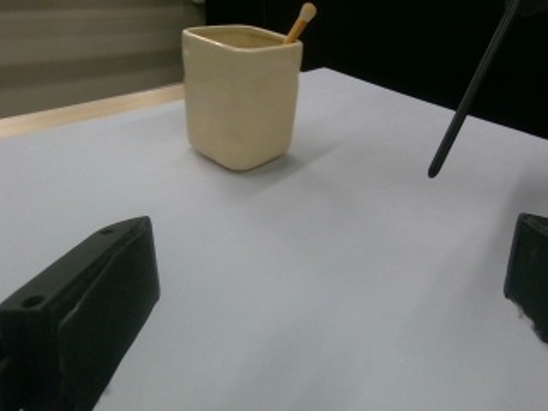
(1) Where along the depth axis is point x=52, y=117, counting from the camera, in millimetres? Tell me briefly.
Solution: Point x=52, y=117 is at a depth of 456 mm.
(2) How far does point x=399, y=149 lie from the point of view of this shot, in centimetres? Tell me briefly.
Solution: The camera is separated from point x=399, y=149 by 42.1 cm.
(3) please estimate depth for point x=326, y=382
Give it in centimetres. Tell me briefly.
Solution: Point x=326, y=382 is at a depth of 18.6 cm.
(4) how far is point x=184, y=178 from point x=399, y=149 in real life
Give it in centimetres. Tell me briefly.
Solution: distance from point x=399, y=149 to point x=184, y=178 is roughly 24.5 cm
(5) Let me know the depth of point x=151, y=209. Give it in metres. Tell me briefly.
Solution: From the viewpoint of this photo, point x=151, y=209 is 0.290 m away.
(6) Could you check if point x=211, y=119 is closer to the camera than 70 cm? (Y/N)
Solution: Y
